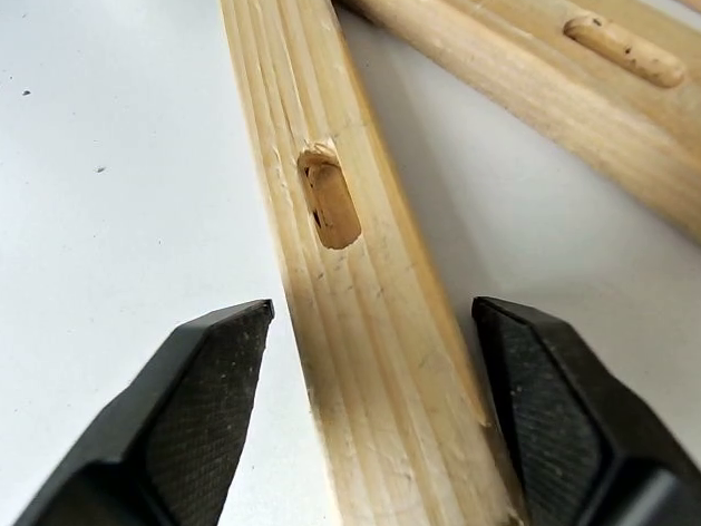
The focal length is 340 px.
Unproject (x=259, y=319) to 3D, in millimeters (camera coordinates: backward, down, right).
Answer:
(-91, 15, -24)

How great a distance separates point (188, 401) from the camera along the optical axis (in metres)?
0.060

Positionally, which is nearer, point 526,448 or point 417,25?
point 526,448

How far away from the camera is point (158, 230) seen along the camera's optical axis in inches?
5.20

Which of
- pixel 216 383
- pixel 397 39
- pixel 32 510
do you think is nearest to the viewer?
pixel 32 510

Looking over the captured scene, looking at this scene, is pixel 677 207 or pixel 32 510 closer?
pixel 32 510

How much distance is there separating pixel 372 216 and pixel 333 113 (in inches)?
1.46

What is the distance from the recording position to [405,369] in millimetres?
76

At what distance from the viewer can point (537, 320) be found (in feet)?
0.237

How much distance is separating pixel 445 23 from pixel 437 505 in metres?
0.141

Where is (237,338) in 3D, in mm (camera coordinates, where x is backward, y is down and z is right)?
(-80, 18, -27)

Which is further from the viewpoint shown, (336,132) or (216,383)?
(336,132)

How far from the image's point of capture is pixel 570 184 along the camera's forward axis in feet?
0.338

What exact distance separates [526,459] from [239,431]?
0.064 meters

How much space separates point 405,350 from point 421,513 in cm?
3.3

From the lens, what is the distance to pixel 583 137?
100mm

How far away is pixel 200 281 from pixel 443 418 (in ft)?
0.304

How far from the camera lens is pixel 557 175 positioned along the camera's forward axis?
105 millimetres

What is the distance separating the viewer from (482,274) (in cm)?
10.1

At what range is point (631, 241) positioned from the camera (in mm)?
94

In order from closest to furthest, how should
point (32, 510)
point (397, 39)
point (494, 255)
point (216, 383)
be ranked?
point (32, 510) → point (216, 383) → point (494, 255) → point (397, 39)

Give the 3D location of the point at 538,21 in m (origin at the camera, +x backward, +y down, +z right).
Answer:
(-0.104, -0.072, 0.056)

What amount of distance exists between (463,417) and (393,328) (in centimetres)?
2.4
